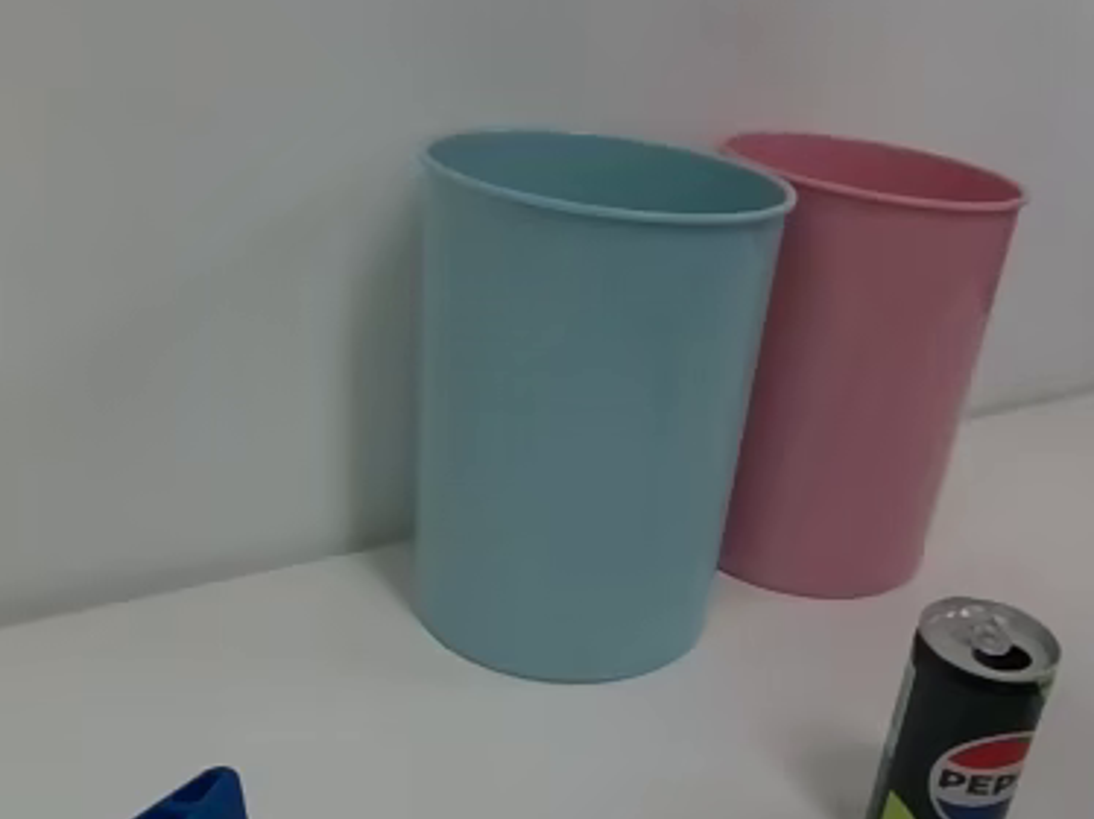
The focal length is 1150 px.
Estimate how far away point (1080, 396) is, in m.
0.95
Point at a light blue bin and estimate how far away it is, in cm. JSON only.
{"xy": [586, 355], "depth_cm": 45.1}
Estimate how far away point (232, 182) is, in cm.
49.4
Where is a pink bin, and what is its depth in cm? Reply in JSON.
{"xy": [881, 296], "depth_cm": 54.7}
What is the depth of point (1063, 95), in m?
0.80
